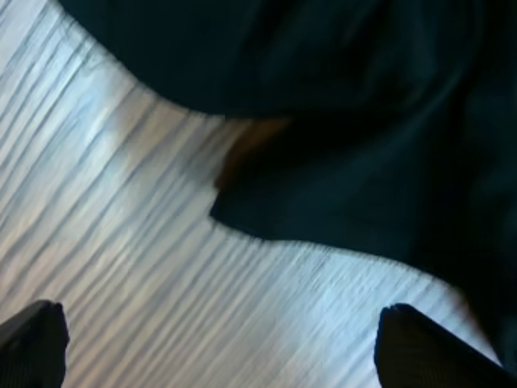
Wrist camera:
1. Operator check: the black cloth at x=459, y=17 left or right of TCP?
Right.
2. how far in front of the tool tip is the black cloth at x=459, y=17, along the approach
4.5 inches.
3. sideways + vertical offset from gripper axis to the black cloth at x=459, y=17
3.5 inches right, 1.5 inches up.
